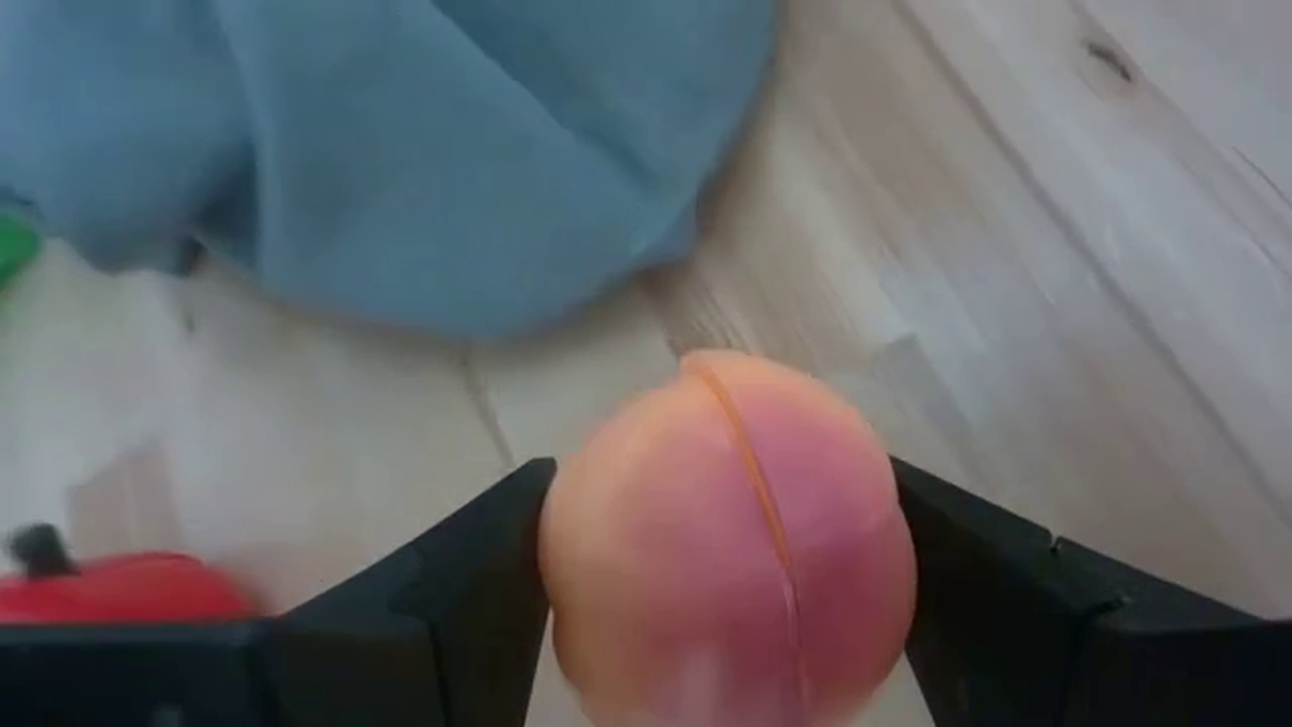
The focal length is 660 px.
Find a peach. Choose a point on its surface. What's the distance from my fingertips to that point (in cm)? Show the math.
Where the fingertips would meet: at (712, 479), depth ~ 10.9 cm
Peach: at (729, 544), depth ~ 7.1 cm
Forward = object depth - fingertip depth = 7.1 - 10.9 = -3.8 cm
Right of the fingertips ~ -0.2 cm
Down from the fingertips ~ 0.1 cm
Straight-line distance = sqrt(forward**2 + right**2 + down**2) = sqrt((-3.8)**2 + (-0.2)**2 + 0.1**2) = 3.8 cm
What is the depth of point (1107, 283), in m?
0.119
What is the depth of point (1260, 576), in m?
0.105
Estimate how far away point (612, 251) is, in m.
0.126
